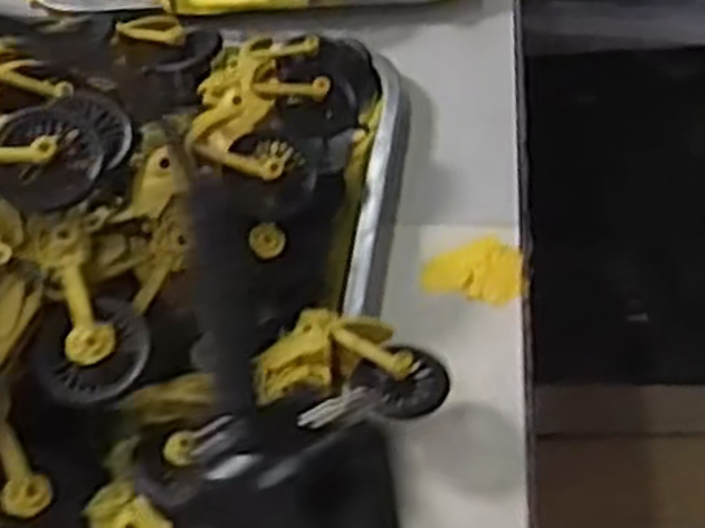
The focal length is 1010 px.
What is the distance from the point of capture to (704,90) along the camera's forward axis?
87.7 centimetres

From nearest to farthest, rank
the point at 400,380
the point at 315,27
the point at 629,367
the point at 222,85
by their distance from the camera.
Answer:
the point at 400,380 → the point at 222,85 → the point at 315,27 → the point at 629,367

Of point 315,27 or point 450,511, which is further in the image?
point 315,27

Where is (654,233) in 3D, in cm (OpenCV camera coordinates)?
(31.9, -3.2, 103.4)

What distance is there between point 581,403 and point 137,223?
0.912m

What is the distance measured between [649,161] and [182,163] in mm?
673

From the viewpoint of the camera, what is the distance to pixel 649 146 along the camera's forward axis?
95.4cm

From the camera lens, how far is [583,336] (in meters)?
1.172

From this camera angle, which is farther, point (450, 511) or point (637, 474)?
point (637, 474)

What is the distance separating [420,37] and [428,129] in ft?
0.219

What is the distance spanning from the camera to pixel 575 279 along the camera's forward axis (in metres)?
1.122

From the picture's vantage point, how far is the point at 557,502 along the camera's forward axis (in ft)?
4.034

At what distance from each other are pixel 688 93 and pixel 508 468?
23.00 inches

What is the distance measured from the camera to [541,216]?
3.561ft

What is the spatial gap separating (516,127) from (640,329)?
0.685 m

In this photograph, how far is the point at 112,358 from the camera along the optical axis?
0.366 meters

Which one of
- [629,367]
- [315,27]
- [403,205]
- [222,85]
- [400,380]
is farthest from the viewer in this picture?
[629,367]

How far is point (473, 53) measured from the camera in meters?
0.553

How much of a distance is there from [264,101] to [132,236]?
87 millimetres

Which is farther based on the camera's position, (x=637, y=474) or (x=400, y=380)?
(x=637, y=474)

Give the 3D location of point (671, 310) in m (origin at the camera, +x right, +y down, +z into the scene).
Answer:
(0.361, 0.054, 1.112)

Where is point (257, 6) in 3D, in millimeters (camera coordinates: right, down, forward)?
(-52, -144, 564)

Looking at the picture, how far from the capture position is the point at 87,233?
379 mm
